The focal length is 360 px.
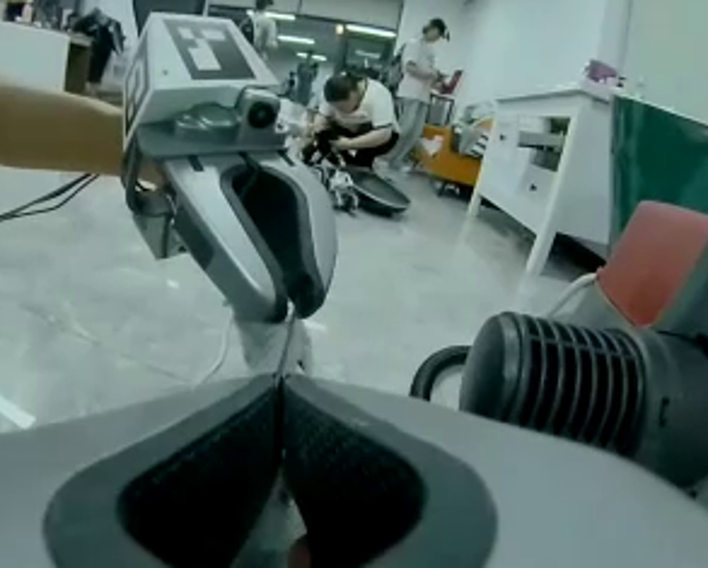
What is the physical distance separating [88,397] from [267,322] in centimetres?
46.0

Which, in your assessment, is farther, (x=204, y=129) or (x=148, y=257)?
(x=148, y=257)

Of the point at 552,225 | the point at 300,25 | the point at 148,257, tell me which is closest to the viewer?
the point at 148,257

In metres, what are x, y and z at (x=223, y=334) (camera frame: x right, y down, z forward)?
(-0.242, 0.102, 0.675)

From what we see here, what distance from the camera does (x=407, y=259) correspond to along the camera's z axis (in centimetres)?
129.8

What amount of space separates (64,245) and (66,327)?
355 millimetres

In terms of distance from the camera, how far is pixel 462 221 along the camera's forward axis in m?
2.082

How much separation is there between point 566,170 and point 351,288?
3.304 feet

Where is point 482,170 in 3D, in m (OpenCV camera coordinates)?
(0.808, -0.669, 2.182)

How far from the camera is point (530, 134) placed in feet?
4.391

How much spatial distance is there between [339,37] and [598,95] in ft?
14.623

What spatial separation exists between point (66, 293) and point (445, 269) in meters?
1.124

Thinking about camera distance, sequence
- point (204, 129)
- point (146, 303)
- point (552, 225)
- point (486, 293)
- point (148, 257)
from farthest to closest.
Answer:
point (552, 225) → point (486, 293) → point (148, 257) → point (146, 303) → point (204, 129)

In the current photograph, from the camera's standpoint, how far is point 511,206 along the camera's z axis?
175.2cm

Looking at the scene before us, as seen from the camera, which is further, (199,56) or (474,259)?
(474,259)

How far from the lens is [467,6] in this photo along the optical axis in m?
4.366

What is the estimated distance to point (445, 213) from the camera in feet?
7.082

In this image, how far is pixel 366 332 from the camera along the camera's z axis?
32.31 inches

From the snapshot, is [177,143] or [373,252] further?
[373,252]

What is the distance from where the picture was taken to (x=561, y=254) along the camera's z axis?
1.886 metres

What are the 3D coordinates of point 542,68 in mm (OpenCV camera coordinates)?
(1501, -1533, 2392)

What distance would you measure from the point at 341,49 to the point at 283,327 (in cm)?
552.2

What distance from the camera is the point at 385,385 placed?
67.6 centimetres
